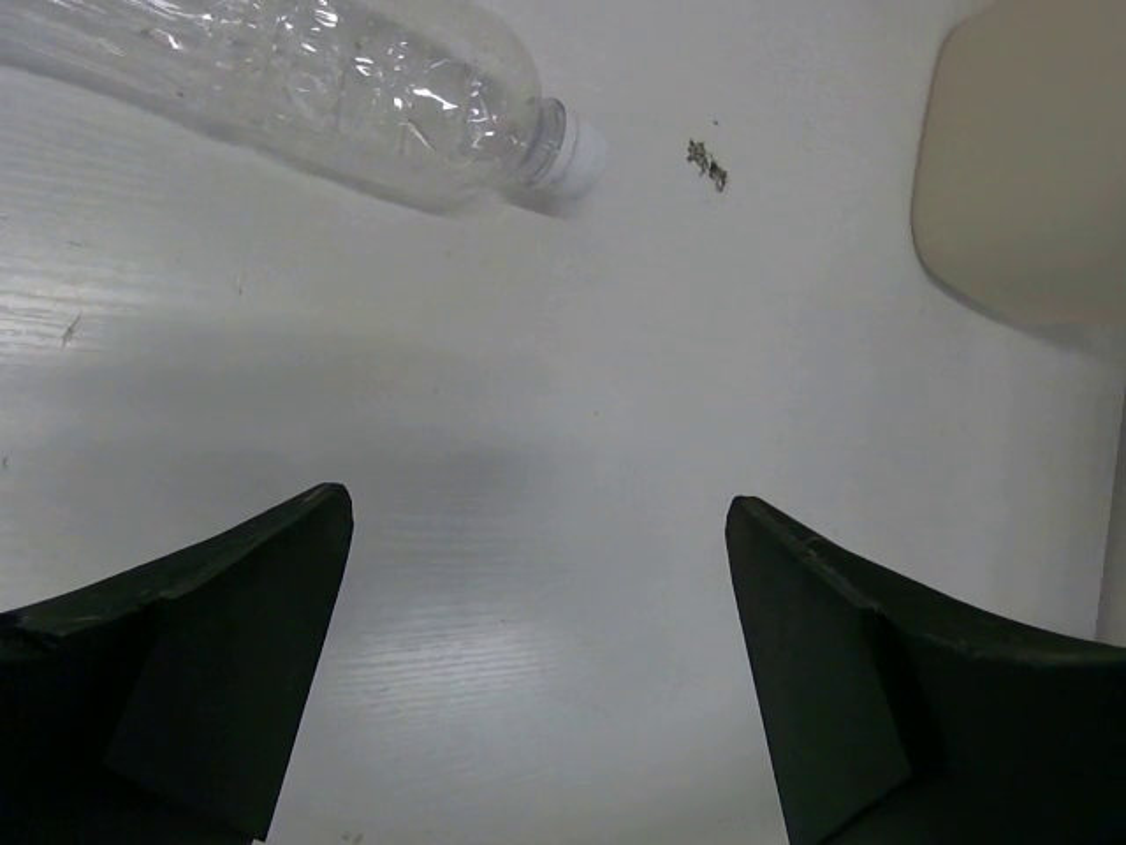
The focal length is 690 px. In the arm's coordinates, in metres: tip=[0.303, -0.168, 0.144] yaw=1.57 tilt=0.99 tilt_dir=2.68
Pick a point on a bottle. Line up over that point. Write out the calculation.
Bottle: pixel (352, 87)
Spot straight below the gripper: (350, 461)
Offset right in the image ≈ -0.009 m
Offset up in the image ≈ 0.123 m
Image right, in the arm's axes = (cos(yaw), sin(yaw)) = (cos(1.57), sin(1.57)) = (0.001, 1.000)
Image up, in the arm's axes = (-sin(yaw), cos(yaw)) = (-1.000, 0.001)
Move = offset right × image right + offset up × image up = -0.009 × (0.001, 1.000) + 0.123 × (-1.000, 0.001) = (-0.123, -0.009) m
Target = tip + move = (0.303, -0.168) + (-0.123, -0.009) = (0.180, -0.177) m
Length of the move = √((-0.123)² + (-0.009)²) = 0.123 m
Already lined up (within 0.02 m)? 0.123 ≥ 0.02, so no
